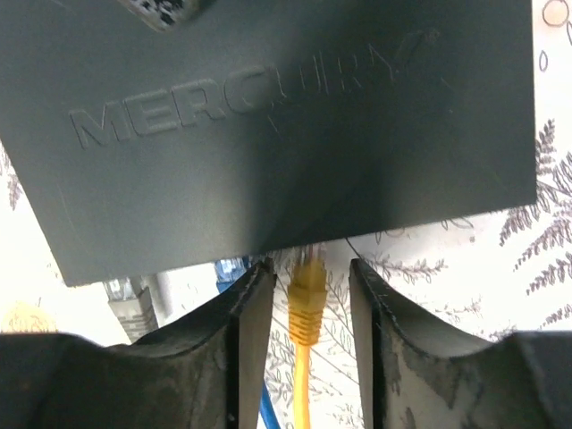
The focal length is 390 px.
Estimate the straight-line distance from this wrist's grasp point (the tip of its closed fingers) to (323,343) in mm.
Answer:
40

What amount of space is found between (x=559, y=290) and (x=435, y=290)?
49 millimetres

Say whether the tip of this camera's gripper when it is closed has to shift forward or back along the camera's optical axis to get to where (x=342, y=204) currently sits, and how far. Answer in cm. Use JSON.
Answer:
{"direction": "back", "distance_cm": 3.0}

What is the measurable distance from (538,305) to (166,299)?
0.154m

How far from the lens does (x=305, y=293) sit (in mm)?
147

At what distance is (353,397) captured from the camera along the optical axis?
0.568 ft

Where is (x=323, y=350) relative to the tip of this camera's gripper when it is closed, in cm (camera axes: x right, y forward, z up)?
(0.7, 1.8, -3.9)

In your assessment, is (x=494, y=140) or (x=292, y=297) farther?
(x=292, y=297)

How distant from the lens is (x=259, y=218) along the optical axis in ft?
0.406

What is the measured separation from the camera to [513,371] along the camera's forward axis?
0.108 feet

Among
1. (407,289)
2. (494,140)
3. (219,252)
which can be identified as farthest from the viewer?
(407,289)

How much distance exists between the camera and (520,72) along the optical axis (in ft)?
0.334

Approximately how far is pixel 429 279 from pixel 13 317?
0.181 m

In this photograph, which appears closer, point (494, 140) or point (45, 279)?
point (494, 140)

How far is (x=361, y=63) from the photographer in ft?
0.347

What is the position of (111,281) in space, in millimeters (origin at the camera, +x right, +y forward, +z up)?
(-61, 139, -24)

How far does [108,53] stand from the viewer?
0.112 m

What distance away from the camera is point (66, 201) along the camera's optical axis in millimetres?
130

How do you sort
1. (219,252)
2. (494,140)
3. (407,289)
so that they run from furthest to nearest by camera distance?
(407,289) > (219,252) > (494,140)

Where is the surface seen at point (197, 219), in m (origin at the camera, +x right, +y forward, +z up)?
(-0.028, 0.126, -0.002)

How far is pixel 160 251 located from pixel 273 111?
60mm

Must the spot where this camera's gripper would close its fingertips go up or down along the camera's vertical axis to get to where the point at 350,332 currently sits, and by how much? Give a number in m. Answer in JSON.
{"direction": "down", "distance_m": 0.030}

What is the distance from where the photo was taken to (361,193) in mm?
117

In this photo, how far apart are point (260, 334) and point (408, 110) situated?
0.258ft

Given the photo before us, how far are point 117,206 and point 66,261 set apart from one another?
0.030m

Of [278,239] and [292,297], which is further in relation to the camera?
[292,297]

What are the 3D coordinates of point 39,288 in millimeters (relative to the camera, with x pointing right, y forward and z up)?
(-105, 171, -32)
